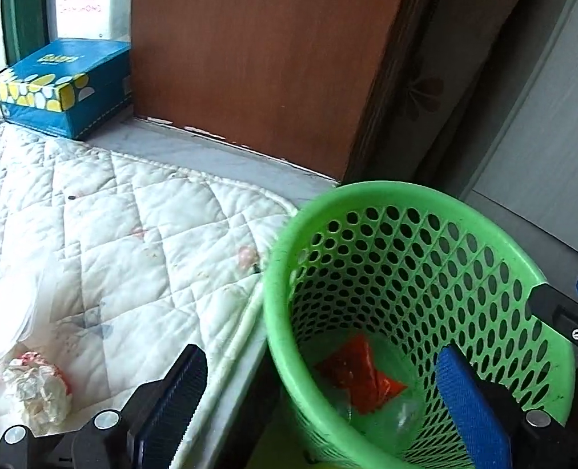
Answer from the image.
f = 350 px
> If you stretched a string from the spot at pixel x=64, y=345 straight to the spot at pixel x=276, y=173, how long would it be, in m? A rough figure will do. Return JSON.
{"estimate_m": 0.28}
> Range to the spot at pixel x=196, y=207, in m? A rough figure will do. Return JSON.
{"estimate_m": 0.33}
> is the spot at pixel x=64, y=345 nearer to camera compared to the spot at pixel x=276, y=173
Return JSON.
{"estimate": true}
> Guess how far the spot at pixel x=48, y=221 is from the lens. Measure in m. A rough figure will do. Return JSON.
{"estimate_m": 0.30}
